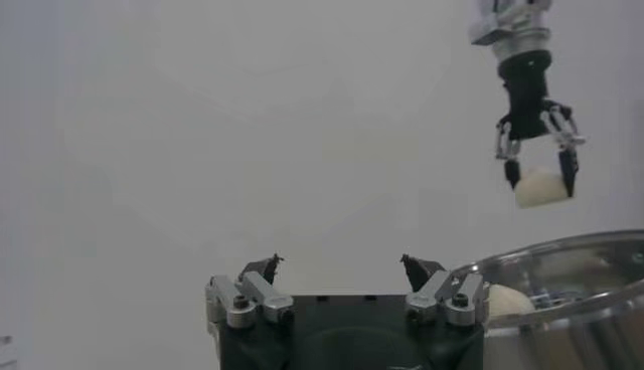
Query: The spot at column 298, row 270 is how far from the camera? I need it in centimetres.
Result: 65.6 centimetres
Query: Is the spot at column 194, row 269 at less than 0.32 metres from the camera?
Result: No
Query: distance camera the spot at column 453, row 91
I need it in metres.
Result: 0.747 metres
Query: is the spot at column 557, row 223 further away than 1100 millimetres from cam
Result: No
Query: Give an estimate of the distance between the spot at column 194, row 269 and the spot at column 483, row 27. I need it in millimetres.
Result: 629 millimetres
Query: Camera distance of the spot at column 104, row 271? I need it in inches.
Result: 23.9 inches
